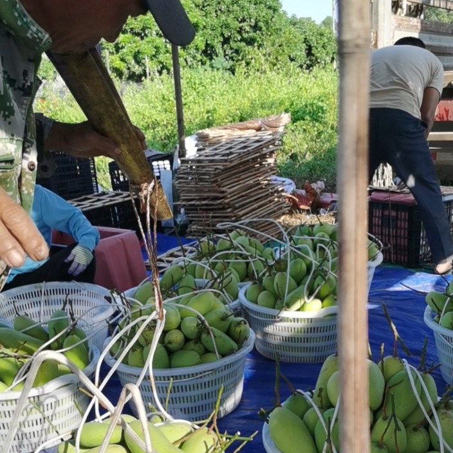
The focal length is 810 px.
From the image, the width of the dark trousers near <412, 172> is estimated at 33 centimeters.
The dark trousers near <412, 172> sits 413 centimeters from the camera.
